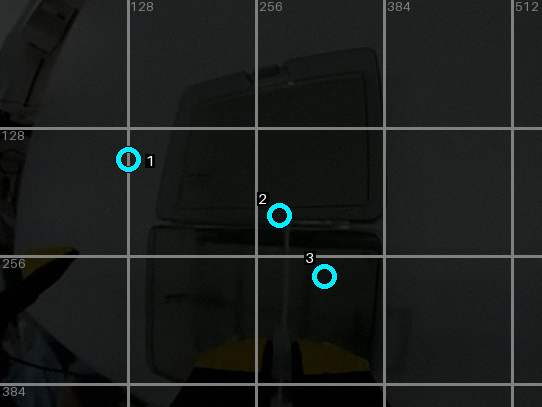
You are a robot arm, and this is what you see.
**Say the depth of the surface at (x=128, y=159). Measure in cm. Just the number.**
30.8

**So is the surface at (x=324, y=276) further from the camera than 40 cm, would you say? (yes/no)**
No

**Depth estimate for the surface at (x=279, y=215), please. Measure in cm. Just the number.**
18.0

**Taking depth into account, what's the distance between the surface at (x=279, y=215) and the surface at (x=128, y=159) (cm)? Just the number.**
21.9

